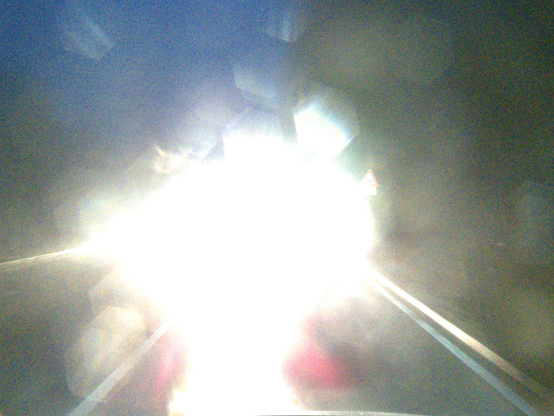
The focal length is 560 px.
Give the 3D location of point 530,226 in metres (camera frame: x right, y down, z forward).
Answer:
(5.67, 0.38, 12.31)

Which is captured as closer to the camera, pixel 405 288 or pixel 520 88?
pixel 405 288

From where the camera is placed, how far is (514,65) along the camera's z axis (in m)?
14.4

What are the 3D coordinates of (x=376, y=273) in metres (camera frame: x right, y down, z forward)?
(2.44, 1.52, 13.58)

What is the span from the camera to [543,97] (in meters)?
11.3

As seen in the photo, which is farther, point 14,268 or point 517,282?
point 14,268

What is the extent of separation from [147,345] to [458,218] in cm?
1282

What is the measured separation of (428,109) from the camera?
22.1m

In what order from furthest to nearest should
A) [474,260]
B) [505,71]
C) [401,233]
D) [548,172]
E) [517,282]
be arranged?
1. [401,233]
2. [505,71]
3. [474,260]
4. [548,172]
5. [517,282]

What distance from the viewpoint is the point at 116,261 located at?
16.6 m

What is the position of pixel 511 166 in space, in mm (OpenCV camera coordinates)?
(6438, -1085, 15080)

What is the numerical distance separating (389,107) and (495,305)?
22.4 metres

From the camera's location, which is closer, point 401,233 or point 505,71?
point 505,71

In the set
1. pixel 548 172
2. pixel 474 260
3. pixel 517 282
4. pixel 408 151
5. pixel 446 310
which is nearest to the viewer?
pixel 446 310

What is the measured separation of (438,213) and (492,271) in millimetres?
9274

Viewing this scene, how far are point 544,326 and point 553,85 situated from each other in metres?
5.67

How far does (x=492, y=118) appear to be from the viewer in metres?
16.5

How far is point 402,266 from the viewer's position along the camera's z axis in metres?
15.6

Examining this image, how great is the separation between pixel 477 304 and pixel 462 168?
8520mm

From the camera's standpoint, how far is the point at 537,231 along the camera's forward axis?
460 inches

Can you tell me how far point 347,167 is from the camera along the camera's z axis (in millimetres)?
24305

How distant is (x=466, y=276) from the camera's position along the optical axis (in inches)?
467

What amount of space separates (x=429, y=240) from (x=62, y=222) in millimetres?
41766
